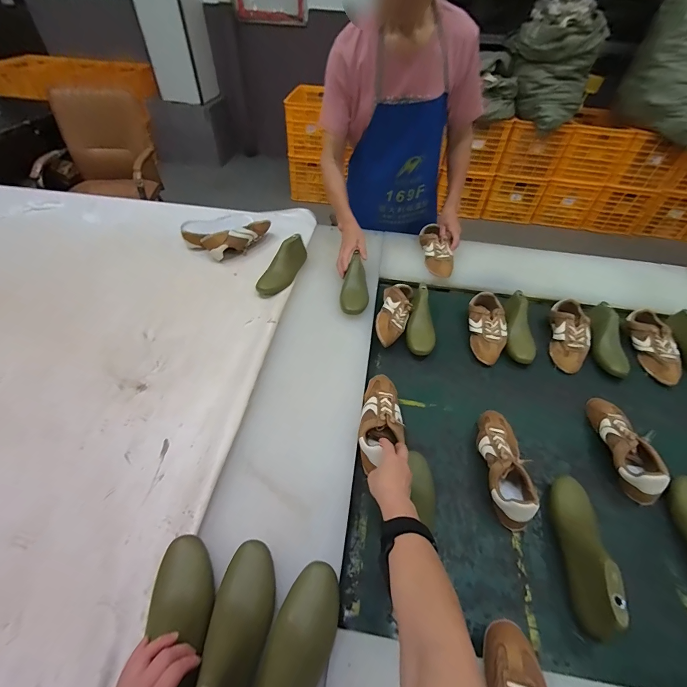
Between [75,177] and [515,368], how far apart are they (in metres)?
2.721

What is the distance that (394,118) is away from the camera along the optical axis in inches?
36.69

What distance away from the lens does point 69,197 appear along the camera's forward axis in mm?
1186

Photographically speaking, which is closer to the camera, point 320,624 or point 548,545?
point 320,624

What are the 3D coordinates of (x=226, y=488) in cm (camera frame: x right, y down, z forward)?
(-19.8, 24.5, 56.8)

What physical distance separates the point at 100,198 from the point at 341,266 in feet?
3.165

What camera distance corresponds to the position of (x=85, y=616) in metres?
0.459

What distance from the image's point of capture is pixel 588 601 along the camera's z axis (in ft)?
1.632

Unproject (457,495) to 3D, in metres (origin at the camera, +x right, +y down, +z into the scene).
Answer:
(0.216, 0.288, 0.633)

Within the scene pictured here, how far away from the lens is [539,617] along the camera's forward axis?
523mm

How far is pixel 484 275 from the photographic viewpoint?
39.37 inches

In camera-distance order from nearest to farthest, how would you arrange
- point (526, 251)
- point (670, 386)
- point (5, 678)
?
1. point (5, 678)
2. point (670, 386)
3. point (526, 251)

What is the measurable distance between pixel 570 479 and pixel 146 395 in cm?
85.9

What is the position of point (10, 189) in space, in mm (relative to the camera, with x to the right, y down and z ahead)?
(-1123, -518, 1128)

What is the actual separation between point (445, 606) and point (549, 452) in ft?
1.727

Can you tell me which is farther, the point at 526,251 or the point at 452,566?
the point at 526,251

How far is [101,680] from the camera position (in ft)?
1.347

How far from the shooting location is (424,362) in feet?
2.814

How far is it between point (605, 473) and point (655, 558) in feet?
0.477

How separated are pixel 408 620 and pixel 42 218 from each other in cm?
154.0

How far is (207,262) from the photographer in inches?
40.88

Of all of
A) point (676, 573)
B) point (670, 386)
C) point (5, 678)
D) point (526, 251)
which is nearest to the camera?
point (5, 678)

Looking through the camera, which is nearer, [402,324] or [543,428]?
[543,428]
